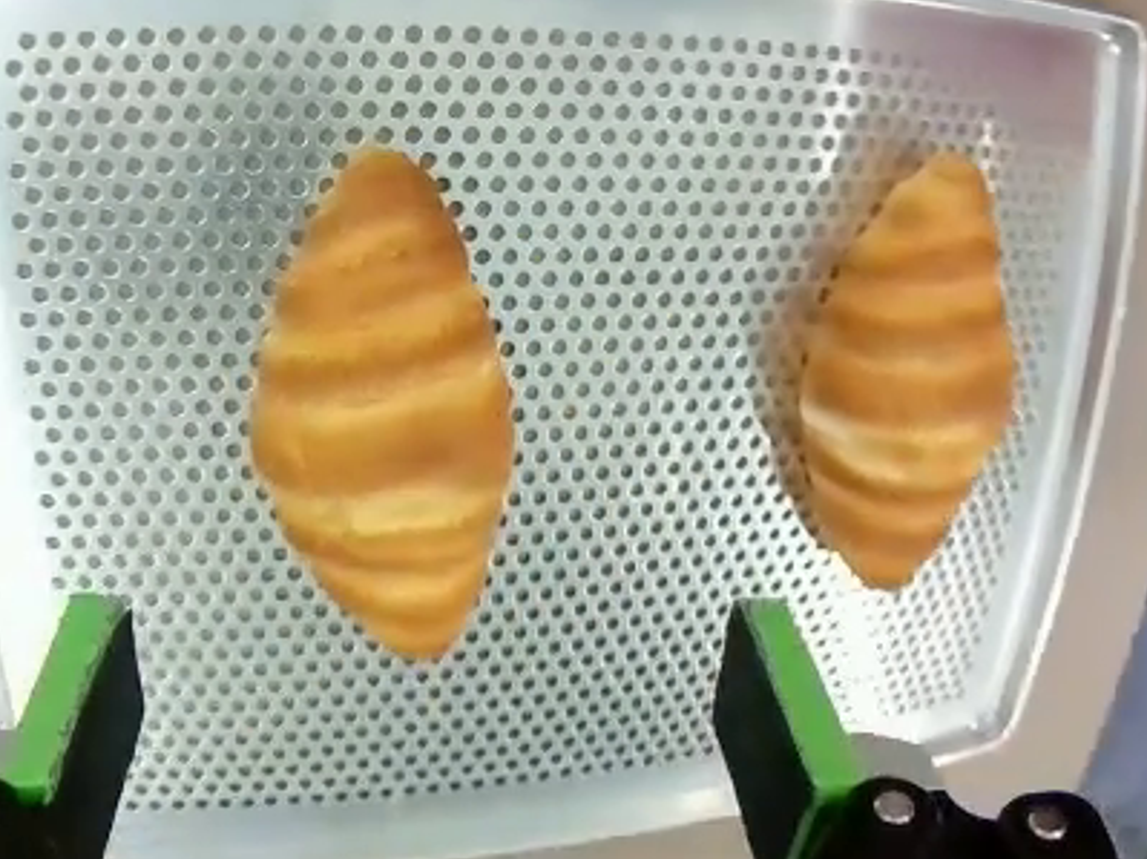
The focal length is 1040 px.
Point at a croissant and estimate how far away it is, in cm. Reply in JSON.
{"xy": [383, 429], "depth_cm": 25.4}
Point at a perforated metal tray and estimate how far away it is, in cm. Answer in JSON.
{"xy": [659, 133], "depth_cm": 29.6}
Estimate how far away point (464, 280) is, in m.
0.267
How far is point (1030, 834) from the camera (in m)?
0.080
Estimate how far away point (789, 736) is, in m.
0.103
